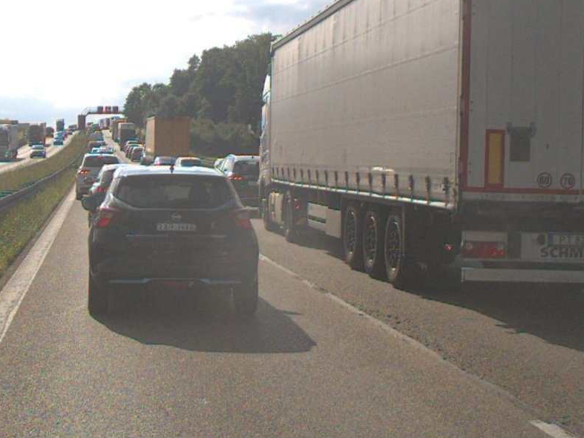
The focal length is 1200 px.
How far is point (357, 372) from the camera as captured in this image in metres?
8.97

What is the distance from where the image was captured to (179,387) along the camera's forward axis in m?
8.22

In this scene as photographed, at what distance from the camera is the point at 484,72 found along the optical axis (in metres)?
12.5

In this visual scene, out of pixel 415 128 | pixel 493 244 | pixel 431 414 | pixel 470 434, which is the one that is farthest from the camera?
pixel 415 128

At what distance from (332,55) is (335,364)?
1072 centimetres

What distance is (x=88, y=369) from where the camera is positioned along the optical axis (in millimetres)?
8939

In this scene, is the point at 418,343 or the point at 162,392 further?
the point at 418,343

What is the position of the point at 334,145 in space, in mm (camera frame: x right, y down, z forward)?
(661, -1114, 19168)

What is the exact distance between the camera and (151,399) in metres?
7.73

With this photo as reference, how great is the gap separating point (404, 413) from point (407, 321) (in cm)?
433

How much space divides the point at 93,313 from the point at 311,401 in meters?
4.65

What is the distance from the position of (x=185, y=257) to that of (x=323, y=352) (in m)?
2.12

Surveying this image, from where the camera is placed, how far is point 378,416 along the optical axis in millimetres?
7622

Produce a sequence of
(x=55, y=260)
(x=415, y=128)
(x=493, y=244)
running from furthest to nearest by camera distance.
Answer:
(x=55, y=260)
(x=415, y=128)
(x=493, y=244)

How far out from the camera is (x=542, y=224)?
15.3 m

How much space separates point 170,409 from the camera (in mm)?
7576

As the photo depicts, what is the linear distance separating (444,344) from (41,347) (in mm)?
3477

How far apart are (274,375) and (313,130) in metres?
12.6

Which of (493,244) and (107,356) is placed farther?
(493,244)

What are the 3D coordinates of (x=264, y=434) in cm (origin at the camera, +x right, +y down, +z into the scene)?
(-16, 118, 701)

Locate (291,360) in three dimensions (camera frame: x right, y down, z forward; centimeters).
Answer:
(-1, 105, 953)

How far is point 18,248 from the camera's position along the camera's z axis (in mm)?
19260

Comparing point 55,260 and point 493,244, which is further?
point 55,260
